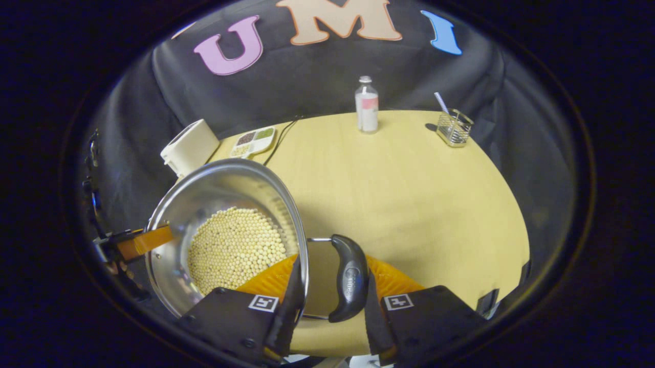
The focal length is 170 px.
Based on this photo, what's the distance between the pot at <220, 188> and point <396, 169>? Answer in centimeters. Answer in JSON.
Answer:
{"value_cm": 35.9}
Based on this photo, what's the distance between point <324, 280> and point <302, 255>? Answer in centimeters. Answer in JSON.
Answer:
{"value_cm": 16.3}
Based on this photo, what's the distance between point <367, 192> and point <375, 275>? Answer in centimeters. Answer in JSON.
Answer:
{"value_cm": 24.7}
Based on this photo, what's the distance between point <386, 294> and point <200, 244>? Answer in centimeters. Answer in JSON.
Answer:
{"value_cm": 27.5}
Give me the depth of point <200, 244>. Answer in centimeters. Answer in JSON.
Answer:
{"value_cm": 19.5}
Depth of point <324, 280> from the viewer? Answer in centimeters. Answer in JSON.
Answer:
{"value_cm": 22.8}
